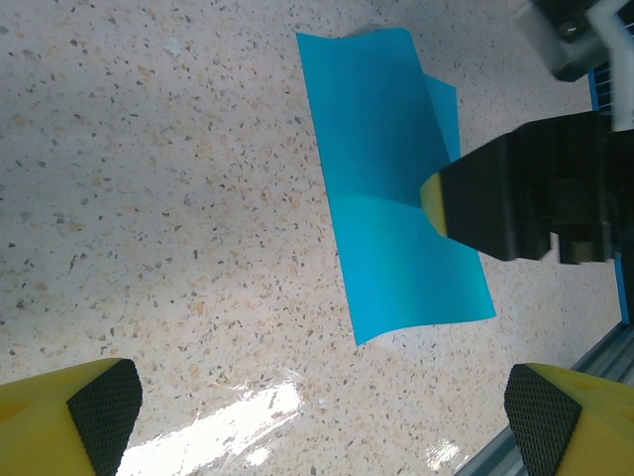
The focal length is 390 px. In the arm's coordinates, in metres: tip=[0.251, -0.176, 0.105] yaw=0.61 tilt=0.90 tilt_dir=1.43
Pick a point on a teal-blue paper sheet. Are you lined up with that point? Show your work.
Teal-blue paper sheet: pixel (383, 118)
Where the gripper would land if lowered vertically: (177, 340)
Gap right in the image ≈ 0.135 m
Gap up in the image ≈ 0.141 m
Image right, in the arm's axes = (cos(yaw), sin(yaw)) = (cos(0.61), sin(0.61)) = (0.820, 0.573)
Image up, in the arm's axes = (-sin(yaw), cos(yaw)) = (-0.573, 0.820)
Move = gap right × image right + gap up × image up = 0.135 × (0.820, 0.573) + 0.141 × (-0.573, 0.820) = (0.030, 0.193) m
Target = tip + move = (0.251, -0.176) + (0.030, 0.193) = (0.281, 0.017) m
Length of the move = √(0.030² + 0.193²) = 0.195 m
Lined up (within 0.02 m)? 0.195 ≥ 0.02, so no
